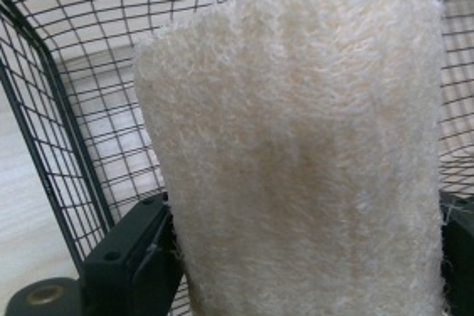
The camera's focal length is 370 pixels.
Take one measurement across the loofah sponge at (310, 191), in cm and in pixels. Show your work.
True span: about 5.2 cm
Edges: (170, 191), (437, 191)
Span in the image = 437 - 170 = 267 px
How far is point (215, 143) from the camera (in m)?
0.063
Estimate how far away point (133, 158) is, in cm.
21.4
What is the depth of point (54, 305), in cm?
6.1
